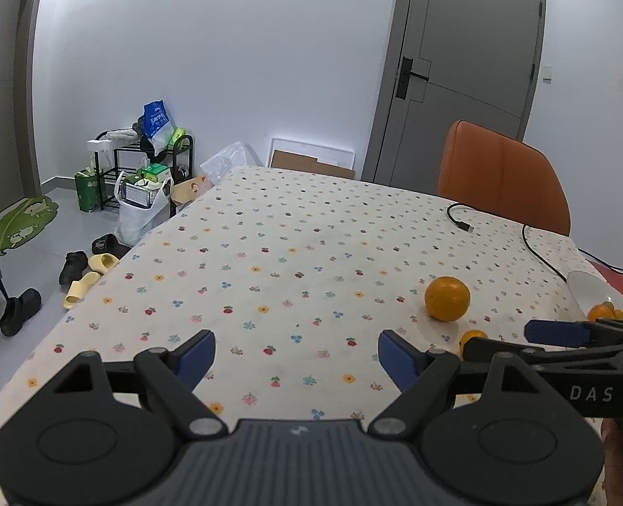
### In this image, which is closer: the surface at (380, 387) or the surface at (134, 446)?
the surface at (134, 446)

### Which is the closer of the two, the surface at (330, 320) or the surface at (406, 104)?
the surface at (330, 320)

### camera to the surface at (226, 188) distance pls
Answer in centimeters.
40.7 cm

### does the surface at (137, 77) sit further than 340 cm away from the lens
no

### Find the depth of the surface at (69, 241). Answer in centimeters.
144.0 cm

